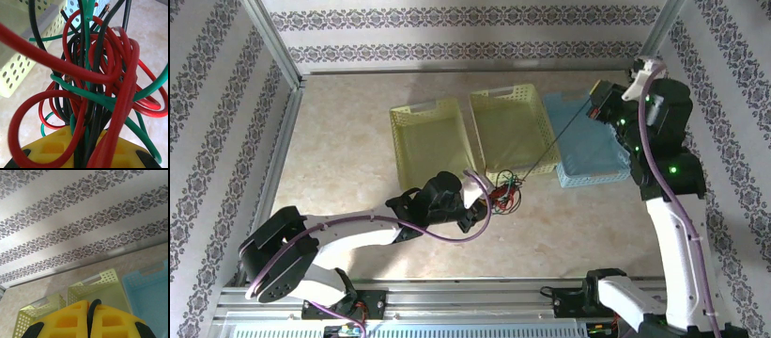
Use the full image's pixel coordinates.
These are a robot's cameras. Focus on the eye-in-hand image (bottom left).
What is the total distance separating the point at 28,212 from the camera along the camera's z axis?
22.03 inches

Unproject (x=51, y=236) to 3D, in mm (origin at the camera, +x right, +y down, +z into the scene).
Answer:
(-148, -78, 636)

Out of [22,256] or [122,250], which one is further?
[22,256]

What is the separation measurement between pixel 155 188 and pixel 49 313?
646mm

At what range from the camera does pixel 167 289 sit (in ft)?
1.467

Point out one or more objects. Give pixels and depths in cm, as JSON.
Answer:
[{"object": "blue basket", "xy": [149, 270], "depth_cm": 44.4}]

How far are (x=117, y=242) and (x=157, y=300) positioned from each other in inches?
11.53

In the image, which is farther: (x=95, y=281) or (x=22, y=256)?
(x=22, y=256)

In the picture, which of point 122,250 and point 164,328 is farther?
point 122,250

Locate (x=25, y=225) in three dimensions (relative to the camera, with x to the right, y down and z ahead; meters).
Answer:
(-0.257, -0.123, 0.603)

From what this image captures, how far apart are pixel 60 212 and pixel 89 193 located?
136 millimetres

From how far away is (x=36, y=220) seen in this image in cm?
58.3

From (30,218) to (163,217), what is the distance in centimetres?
53.5

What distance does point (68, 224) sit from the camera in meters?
0.584

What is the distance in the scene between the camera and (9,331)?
65.1 cm

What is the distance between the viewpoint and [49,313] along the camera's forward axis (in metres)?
0.607

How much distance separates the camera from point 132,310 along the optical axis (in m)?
0.379

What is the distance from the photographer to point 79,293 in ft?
1.896
